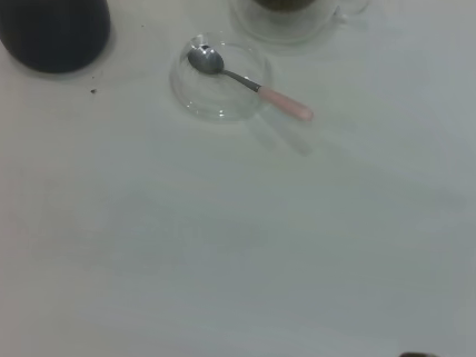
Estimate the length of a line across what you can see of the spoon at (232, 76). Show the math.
Physical span ≈ 11.6 cm
Edge pixels: (190, 50), (303, 120)
Apparent span = √((303 − 190)² + (120 − 50)²) = 133 px
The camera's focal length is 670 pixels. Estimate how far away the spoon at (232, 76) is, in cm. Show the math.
Depth = focal length × physical span ÷ apparent span = 670 × 11.6 ÷ 133 = 58.4 cm
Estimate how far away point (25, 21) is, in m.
0.522
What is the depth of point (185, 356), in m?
0.459
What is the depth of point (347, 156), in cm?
53.9
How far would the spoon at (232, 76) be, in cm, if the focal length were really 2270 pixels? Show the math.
Depth = focal length × physical span ÷ apparent span = 2270 × 11.6 ÷ 133 = 198.0 cm
